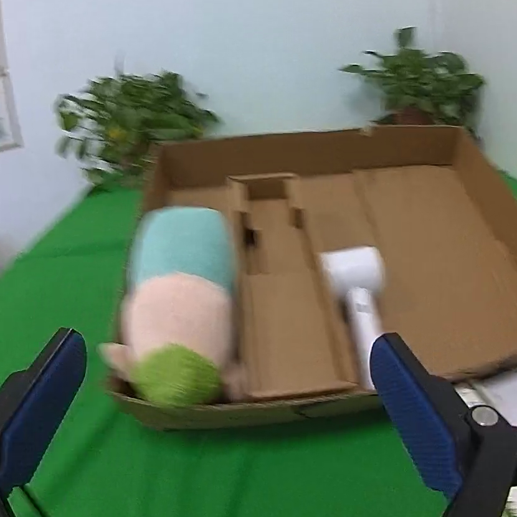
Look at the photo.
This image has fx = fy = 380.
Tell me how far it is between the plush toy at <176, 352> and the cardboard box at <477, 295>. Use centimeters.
I get 33.2 centimeters.
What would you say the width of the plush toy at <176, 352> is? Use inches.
Maybe 3.5 inches.
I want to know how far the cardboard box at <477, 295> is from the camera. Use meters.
The camera is 0.357 meters from the cardboard box at <477, 295>.
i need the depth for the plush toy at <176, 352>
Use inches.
About 10.0 inches from the camera.
